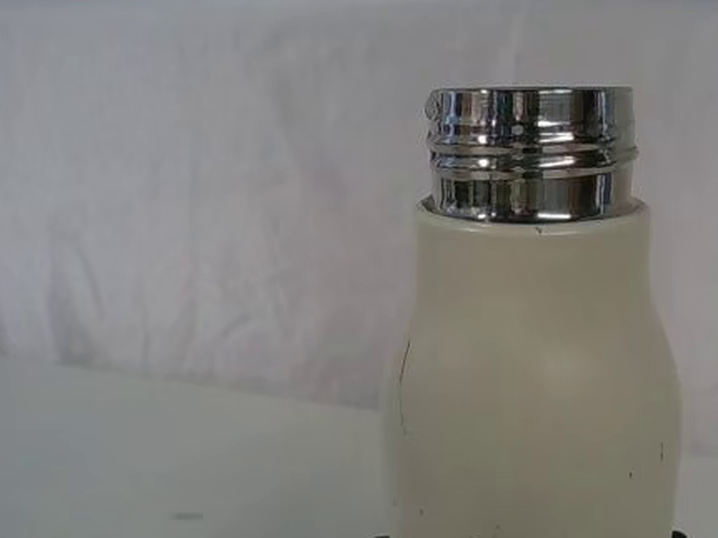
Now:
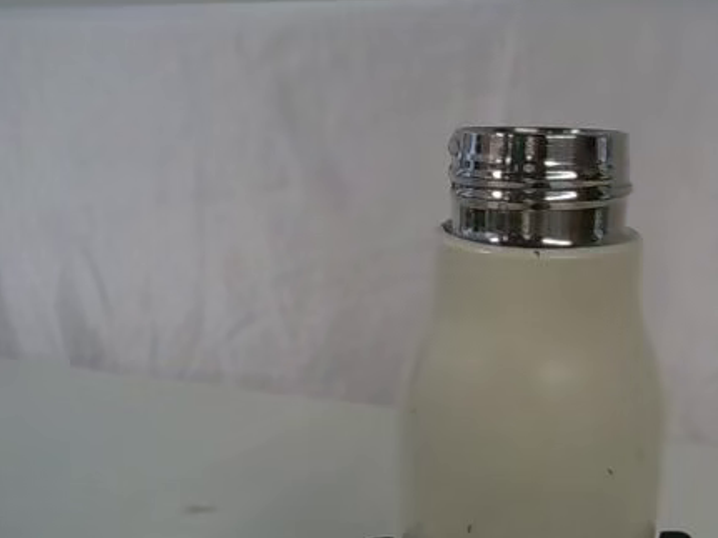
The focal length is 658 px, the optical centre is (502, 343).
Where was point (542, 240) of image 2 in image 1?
[536, 214]
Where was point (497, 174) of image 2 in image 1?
[481, 138]
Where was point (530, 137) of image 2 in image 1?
[518, 93]
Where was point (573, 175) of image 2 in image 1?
[570, 137]
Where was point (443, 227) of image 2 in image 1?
[423, 204]
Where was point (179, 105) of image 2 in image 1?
[176, 100]
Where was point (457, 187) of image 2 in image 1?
[437, 157]
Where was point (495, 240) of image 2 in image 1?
[483, 216]
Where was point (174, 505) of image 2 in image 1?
[155, 507]
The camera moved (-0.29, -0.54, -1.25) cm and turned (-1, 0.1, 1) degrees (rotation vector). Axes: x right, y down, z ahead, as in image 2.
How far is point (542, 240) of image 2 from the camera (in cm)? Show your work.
In image 1: (536, 214)
Lens distortion: small
Without the rotation = (536, 214) rotated by (1, -0.1, -1) degrees = (533, 201)
Disparity in y = 201 - 240 = -39 px
Pixels from centre = 201 - 343 = -142 px
Depth = (focal length × move down - pixels from centre × move ahead) / disparity = (658 × (-0.54) - (-142) × (-1.25)) / (-39) = (-355.32 - 177.5) / (-39) = -532.82 / (-39) = 13.7 cm
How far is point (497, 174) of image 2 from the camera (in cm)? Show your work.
In image 1: (481, 138)
Lens distortion: small
Without the rotation = (481, 138) rotated by (1, -0.1, -1) degrees = (476, 126)
Disparity in y = 126 - 174 = -48 px
Pixels from centre = 126 - 343 = -217 px
Depth = (focal length × move down - pixels from centre × move ahead) / disparity = (658 × (-0.54) - (-217) × (-1.25)) / (-48) = (-355.32 - 271.25) / (-48) = -626.57 / (-48) = 13.1 cm
